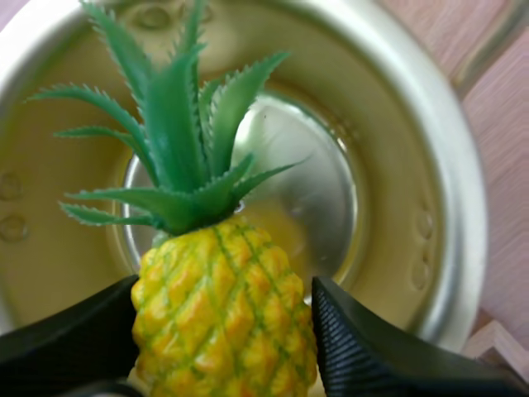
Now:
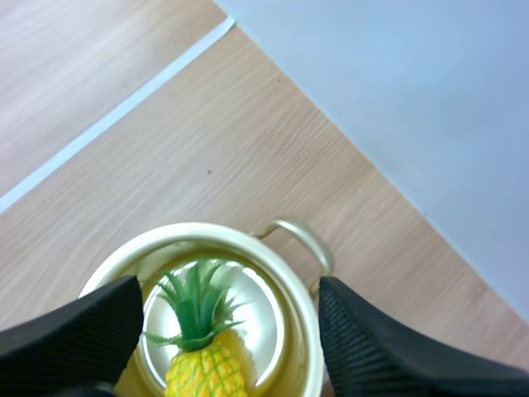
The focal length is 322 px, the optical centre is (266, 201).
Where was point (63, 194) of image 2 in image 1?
out of view
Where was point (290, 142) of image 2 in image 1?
out of view
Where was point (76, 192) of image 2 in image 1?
out of view
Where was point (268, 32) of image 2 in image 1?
out of view
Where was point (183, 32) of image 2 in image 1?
out of view
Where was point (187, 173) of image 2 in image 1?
out of view
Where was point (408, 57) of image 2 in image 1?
out of view
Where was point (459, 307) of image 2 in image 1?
out of view
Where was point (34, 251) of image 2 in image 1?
out of view
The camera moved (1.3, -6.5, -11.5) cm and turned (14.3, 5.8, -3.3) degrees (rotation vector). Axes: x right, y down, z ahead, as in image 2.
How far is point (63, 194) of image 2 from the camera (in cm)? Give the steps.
Same point in image 1: out of view, so can't triangulate
Depth by eye ≈ 29.8 cm
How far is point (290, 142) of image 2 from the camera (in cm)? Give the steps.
Same point in image 1: out of view, so can't triangulate
Depth by eye ≈ 29.8 cm
